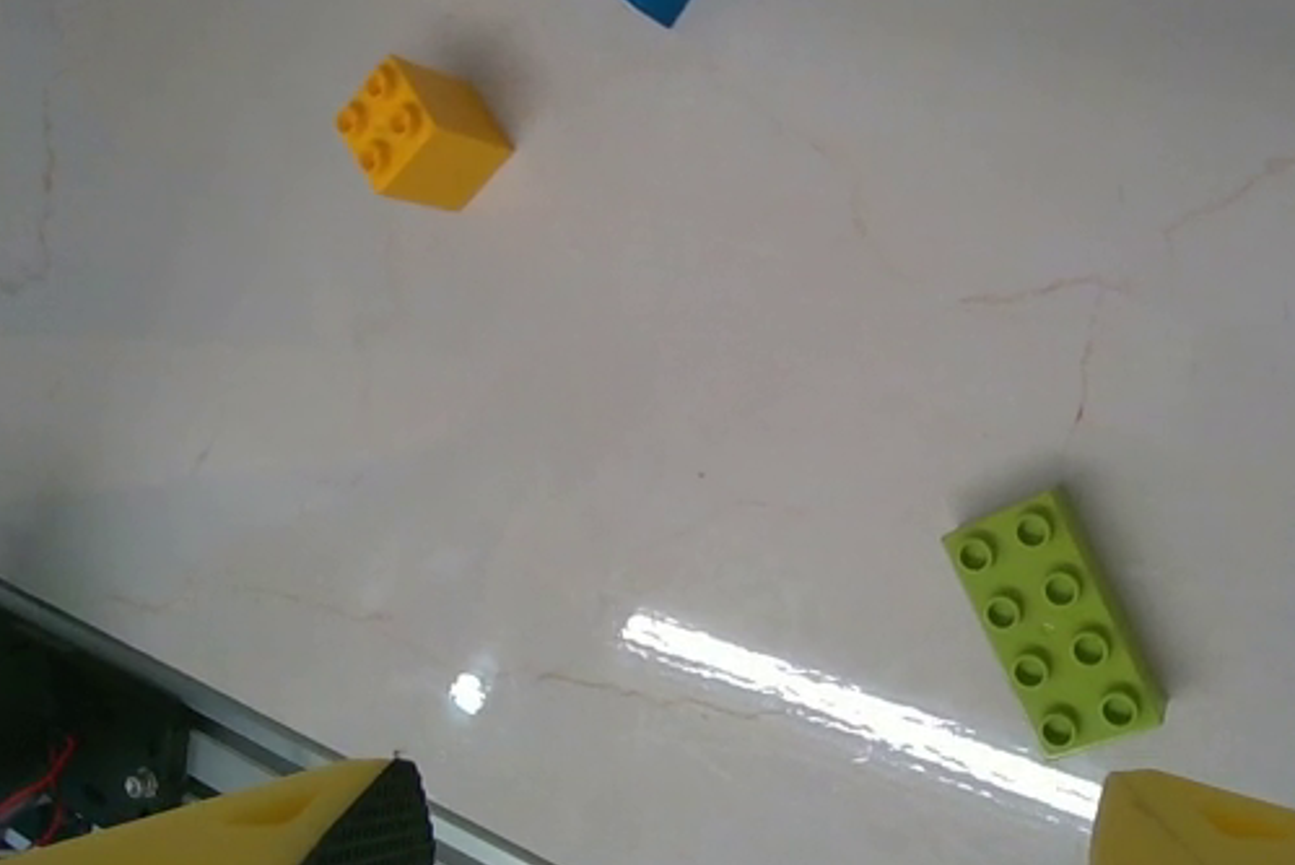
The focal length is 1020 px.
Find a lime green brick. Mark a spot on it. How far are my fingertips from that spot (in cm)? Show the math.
Where the fingertips would meet: pixel (757, 809), depth ≈ 9.4 cm
Lime green brick: pixel (1039, 593), depth ≈ 25.9 cm
Forward = object depth − fingertip depth = 25.9 − 9.4 = 16.5 cm
Right of the fingertips ≈ 7.4 cm
Down from the fingertips ≈ 0.4 cm
Distance = √(forward² + right² + down²) = √(16.5² + 7.4² + 0.4²) = 18.1 cm
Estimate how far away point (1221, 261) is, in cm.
25.3
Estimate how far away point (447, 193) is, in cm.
34.3
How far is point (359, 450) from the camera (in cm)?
38.6
